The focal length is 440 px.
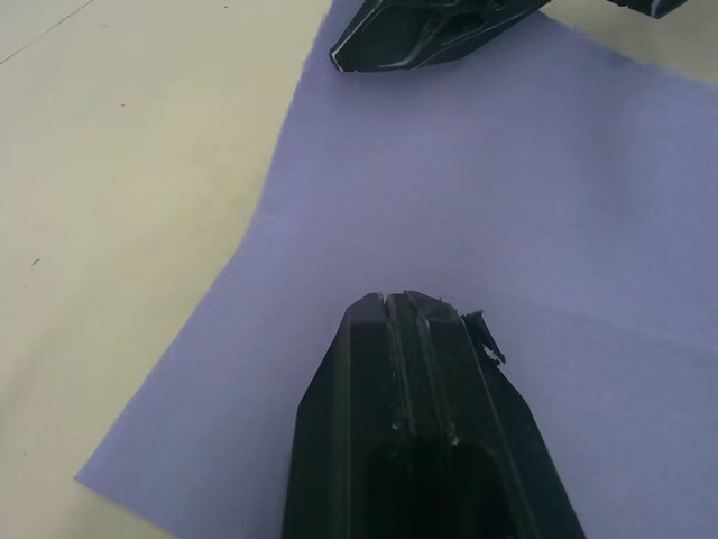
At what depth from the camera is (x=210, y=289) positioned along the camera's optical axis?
0.102 m

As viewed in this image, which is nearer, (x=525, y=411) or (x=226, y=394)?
(x=525, y=411)

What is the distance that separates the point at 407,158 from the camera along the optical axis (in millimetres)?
115

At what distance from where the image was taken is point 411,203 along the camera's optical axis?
110mm

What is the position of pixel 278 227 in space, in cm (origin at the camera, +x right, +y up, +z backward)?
(-2.0, 1.0, -10.8)

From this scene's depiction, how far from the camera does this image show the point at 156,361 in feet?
0.303

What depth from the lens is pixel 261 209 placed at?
11.2cm

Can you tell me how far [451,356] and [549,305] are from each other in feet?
0.142

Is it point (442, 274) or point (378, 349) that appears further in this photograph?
point (442, 274)

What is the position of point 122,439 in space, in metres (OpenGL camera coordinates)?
(-0.044, -0.032, -0.082)

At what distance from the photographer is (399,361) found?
6.4cm

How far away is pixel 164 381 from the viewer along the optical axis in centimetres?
8.9

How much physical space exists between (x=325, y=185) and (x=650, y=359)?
0.083 metres

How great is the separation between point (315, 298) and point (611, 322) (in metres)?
0.065

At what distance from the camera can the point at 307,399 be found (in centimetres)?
6.7

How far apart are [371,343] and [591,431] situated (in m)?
0.050

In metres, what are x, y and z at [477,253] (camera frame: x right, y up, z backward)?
(0.028, 0.004, -0.105)

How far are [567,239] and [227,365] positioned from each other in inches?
3.23

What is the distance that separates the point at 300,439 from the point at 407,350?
0.065 ft

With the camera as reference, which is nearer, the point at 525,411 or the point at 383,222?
the point at 525,411

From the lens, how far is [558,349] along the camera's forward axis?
0.092 meters
